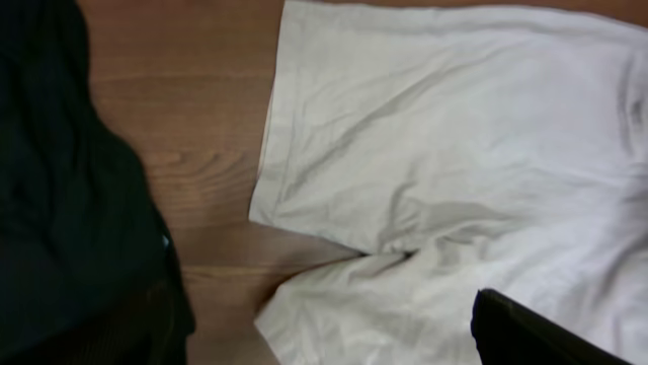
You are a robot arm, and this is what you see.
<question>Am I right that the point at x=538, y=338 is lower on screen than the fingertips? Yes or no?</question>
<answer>Yes.</answer>
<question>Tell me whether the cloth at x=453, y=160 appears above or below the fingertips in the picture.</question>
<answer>Above.</answer>
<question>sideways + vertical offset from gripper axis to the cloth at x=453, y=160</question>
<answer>Right: 0.153 m, then down: 0.076 m.</answer>
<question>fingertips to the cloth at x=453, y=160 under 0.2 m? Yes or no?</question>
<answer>No.</answer>
